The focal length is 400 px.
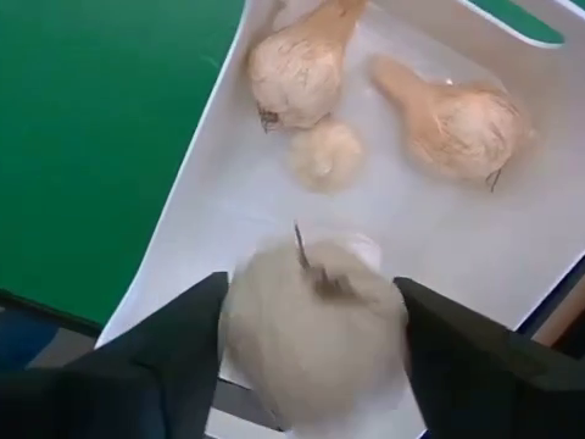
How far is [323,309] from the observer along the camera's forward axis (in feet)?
0.34

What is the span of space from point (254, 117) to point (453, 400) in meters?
0.15

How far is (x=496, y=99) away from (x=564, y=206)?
4.6 centimetres

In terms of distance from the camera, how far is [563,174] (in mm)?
146

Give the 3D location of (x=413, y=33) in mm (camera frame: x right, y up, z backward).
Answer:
(55, 85, -183)

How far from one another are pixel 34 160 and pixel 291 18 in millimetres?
155

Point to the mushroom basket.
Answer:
[190, 209]

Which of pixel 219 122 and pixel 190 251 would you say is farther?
pixel 190 251

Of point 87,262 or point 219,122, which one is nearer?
point 219,122

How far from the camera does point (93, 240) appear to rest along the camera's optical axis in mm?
227

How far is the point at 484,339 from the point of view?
71 millimetres

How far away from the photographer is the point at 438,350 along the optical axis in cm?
8.2

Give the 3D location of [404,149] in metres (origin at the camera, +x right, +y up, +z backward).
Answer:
(0.056, 0.035, -0.201)

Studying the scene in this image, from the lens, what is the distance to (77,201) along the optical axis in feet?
0.71

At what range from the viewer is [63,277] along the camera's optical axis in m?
0.24

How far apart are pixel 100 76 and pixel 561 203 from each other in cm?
20.8

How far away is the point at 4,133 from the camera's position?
203mm

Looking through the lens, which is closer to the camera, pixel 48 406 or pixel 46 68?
pixel 48 406
